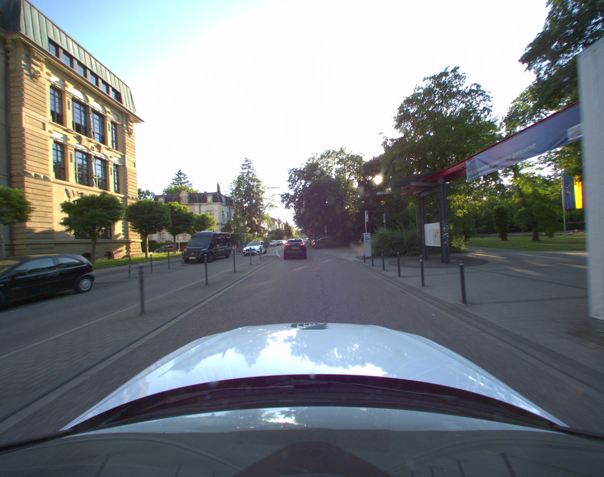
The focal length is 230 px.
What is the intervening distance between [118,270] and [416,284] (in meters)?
16.4

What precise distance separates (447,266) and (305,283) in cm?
678

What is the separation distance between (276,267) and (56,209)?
19.8 meters

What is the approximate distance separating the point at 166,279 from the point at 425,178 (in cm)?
1347

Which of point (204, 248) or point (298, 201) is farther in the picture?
point (298, 201)

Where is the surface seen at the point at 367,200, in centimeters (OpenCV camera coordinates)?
(764, -447, 2806)

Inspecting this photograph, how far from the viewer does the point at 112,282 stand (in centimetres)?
1011

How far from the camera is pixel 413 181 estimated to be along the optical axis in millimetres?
11028

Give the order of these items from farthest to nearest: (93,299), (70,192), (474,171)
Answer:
1. (70,192)
2. (474,171)
3. (93,299)

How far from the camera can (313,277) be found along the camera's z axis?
29.7ft

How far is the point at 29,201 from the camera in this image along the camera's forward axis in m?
12.3

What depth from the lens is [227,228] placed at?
158 ft

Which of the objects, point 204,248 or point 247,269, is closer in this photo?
point 247,269

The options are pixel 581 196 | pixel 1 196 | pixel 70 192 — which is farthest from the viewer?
pixel 70 192

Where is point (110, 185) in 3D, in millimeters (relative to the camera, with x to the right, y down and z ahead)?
(-20300, -5224, 23396)

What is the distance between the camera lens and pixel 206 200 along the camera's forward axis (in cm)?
5208

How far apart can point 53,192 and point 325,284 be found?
23.9 meters

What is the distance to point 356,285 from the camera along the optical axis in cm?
724

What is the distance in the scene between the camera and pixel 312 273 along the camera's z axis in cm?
988

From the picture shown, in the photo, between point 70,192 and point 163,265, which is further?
point 70,192

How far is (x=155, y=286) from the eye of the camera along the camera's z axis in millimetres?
8371

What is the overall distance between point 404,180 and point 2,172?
26831 millimetres

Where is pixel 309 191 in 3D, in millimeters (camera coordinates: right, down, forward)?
(404, -6066, 30381)
